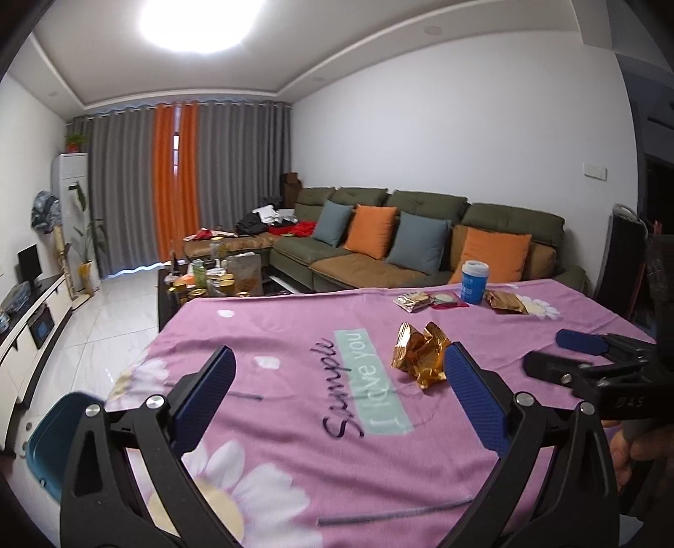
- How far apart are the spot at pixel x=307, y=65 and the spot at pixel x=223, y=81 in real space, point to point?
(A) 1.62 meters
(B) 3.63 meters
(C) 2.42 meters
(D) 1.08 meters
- D
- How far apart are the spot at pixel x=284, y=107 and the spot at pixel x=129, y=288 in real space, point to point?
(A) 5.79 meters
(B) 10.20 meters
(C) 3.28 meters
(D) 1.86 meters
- C
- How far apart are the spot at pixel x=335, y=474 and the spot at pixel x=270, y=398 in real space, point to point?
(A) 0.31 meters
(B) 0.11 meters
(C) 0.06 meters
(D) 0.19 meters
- B
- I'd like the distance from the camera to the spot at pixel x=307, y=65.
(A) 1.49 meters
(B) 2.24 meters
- B
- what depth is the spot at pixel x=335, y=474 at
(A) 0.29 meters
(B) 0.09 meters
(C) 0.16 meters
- C
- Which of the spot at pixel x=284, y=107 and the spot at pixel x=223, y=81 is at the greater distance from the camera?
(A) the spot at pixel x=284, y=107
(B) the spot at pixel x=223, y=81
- A
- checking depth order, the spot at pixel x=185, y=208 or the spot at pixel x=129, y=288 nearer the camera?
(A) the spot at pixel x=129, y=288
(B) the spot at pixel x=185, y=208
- A
